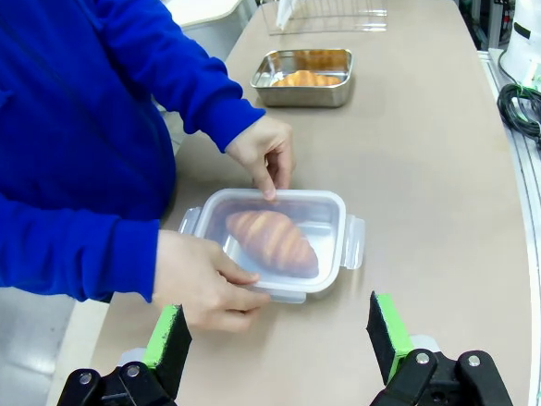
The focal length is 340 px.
Give the depth of pixel (348, 177) relative to the camera. The camera is 495 mm from pixel (348, 177).
From this vantage point, how far off is the lidded container at pixel (275, 239)? It's about 395 mm away.
Ranking pixel (131, 195) and pixel (313, 284) by distance from the camera, which comes out farther? The more distant is pixel (131, 195).
Which lies at a shorter distance from the camera: pixel (461, 127) or pixel (457, 219)? It looks like pixel (457, 219) is nearer.
Which one is more in the foreground, pixel (393, 107) or pixel (43, 111)? pixel (43, 111)
If you stretched a string from pixel (313, 284) straight to the lidded container at pixel (275, 239), how long would it be? My estimate is 72 mm.
